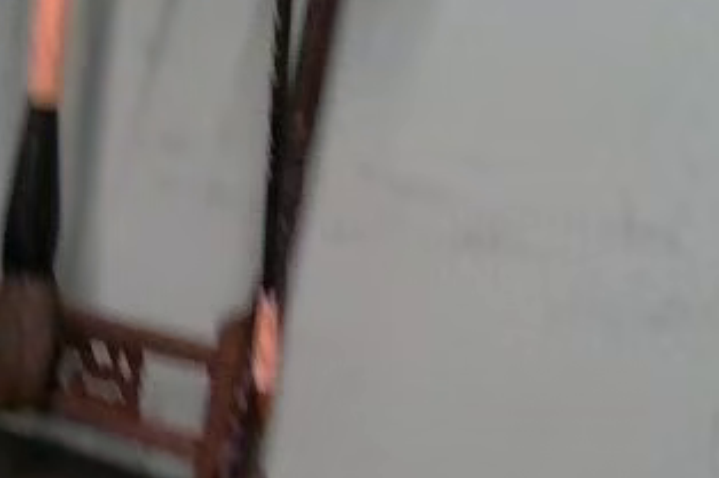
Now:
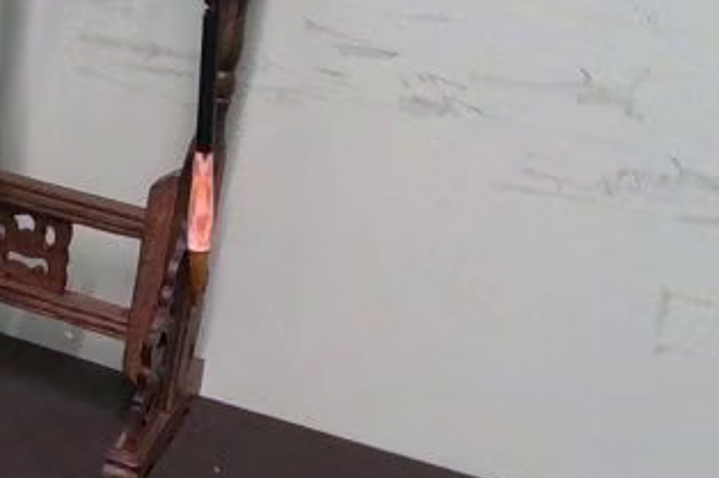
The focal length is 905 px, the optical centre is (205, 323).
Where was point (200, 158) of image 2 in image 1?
[264, 293]
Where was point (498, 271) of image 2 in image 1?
[551, 395]
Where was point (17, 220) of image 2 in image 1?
[94, 354]
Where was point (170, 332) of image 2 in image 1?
[238, 459]
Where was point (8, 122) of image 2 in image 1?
[84, 258]
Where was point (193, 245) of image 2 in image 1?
[259, 378]
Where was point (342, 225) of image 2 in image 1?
[399, 352]
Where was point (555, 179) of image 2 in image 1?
[603, 309]
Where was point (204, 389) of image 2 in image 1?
out of view
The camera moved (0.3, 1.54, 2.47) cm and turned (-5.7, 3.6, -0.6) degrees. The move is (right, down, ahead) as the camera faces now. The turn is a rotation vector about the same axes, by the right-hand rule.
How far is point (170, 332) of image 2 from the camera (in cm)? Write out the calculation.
In image 1: (238, 459)
Lens distortion: small
Corrected for the turn = (238, 459) rotated by (5.7, -3.6, 0.6) degrees = (180, 368)
Shift in y = 368 - 332 = 36 px
Pixels from centre = 368 - 323 = 45 px
Depth = (focal length * move down - pixels from centre * move ahead) / shift = (905 * 1.54 - 45 * 2.47) / 36 = (1393.7 - 111.15) / 36 = 1282.55 / 36 = 35.6 cm
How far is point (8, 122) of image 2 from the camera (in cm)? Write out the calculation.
In image 1: (84, 258)
Lens distortion: small
Corrected for the turn = (84, 258) rotated by (5.7, -3.6, 0.6) degrees = (25, 164)
Shift in y = 164 - 122 = 42 px
Pixels from centre = 164 - 323 = -159 px
Depth = (focal length * move down - pixels from centre * move ahead) / shift = (905 * 1.54 - (-159) * 2.47) / 42 = (1393.7 - (-392.73)) / 42 = 1786.43 / 42 = 42.5 cm
